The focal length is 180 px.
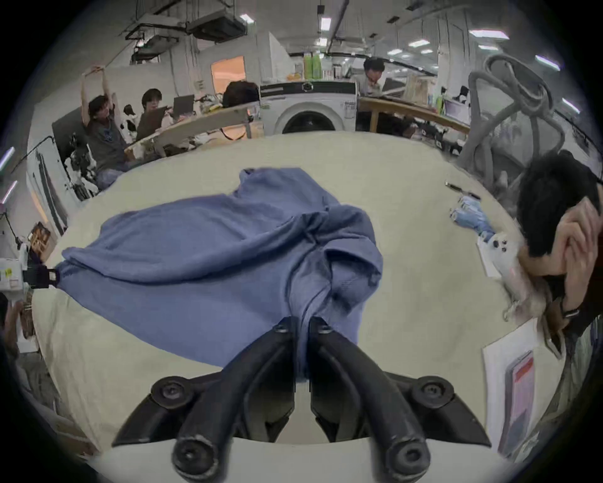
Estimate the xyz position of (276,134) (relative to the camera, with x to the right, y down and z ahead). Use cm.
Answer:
(-16.2, -69.5, 101.5)

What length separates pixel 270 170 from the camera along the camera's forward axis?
0.311 m

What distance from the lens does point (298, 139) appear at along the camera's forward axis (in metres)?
0.646

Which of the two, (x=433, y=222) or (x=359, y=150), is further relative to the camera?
(x=359, y=150)

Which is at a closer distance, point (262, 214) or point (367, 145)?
point (262, 214)

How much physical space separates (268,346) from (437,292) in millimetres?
209

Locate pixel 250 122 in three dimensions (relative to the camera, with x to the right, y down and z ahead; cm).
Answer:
(-34.2, -79.6, 99.2)

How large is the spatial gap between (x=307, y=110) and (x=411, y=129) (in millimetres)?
1268

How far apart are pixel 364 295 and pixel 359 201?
0.625ft

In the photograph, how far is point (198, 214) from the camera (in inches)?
10.98

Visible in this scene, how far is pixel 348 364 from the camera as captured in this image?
5.9cm

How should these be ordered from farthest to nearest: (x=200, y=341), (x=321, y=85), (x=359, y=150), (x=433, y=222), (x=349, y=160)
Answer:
(x=321, y=85), (x=359, y=150), (x=349, y=160), (x=433, y=222), (x=200, y=341)

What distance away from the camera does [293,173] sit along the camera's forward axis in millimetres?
318

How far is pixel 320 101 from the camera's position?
83.9 cm

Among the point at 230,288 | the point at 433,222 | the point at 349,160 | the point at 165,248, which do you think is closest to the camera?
the point at 230,288

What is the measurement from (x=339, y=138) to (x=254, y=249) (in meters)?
0.648

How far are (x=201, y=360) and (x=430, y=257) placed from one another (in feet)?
1.010

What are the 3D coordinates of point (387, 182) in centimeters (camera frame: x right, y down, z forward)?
(19.3, -13.2, 35.5)

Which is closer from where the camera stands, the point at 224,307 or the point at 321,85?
the point at 224,307

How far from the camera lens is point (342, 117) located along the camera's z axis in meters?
0.908

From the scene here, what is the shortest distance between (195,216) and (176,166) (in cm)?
53.8

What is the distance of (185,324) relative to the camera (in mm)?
151

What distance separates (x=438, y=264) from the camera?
0.200m
